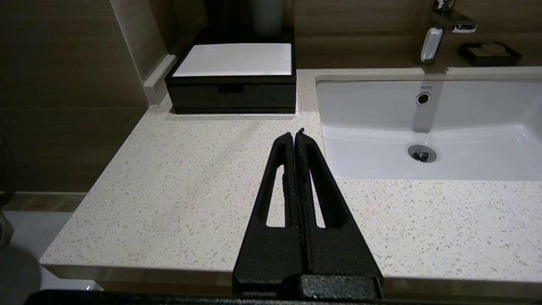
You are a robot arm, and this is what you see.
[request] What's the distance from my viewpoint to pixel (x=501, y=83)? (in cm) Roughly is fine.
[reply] 56cm
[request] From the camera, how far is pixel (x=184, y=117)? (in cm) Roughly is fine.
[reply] 48cm
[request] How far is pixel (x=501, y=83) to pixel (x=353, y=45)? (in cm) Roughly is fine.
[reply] 31cm
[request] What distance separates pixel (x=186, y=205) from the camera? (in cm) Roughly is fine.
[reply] 34cm
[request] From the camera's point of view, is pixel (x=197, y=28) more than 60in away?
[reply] no
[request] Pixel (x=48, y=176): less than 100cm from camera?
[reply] yes
